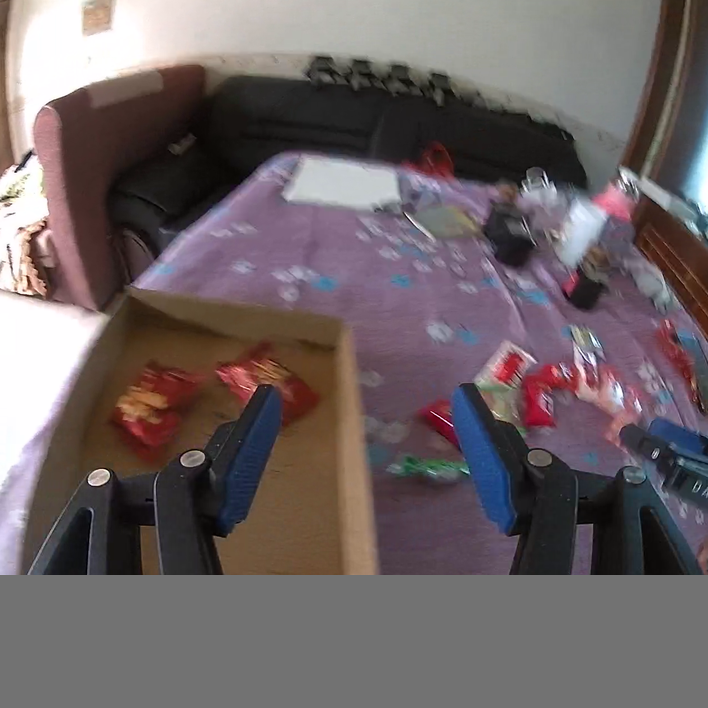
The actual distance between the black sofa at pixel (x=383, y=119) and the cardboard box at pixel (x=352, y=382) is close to 53.6 in.
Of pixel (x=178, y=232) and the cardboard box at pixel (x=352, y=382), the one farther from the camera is pixel (x=178, y=232).
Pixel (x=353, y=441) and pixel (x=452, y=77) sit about 66.7 in from each other.
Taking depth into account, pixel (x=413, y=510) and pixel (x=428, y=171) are 45.6 in apart.
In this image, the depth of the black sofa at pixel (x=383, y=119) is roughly 53.0 in.
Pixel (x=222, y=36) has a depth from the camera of 53.2 in.
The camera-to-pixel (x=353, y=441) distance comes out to 8.4 in.
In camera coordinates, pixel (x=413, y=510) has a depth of 7.8 in.
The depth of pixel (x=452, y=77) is 55.0 in.
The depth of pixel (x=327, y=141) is 54.9 in.
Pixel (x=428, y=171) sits 46.4 in from the camera.
